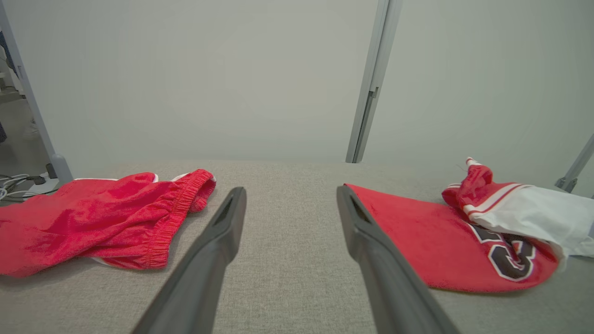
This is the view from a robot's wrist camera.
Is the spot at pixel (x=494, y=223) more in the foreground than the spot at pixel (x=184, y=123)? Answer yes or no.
Yes
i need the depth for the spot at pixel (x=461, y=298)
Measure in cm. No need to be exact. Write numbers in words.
Twenty-two centimetres
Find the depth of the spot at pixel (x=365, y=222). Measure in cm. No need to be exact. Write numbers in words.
Eight centimetres
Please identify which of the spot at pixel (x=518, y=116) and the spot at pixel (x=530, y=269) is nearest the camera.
The spot at pixel (x=530, y=269)
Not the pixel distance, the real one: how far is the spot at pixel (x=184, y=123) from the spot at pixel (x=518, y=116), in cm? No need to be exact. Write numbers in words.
One hundred twenty centimetres
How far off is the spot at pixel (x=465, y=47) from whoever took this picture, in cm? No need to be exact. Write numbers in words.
Sixty-nine centimetres
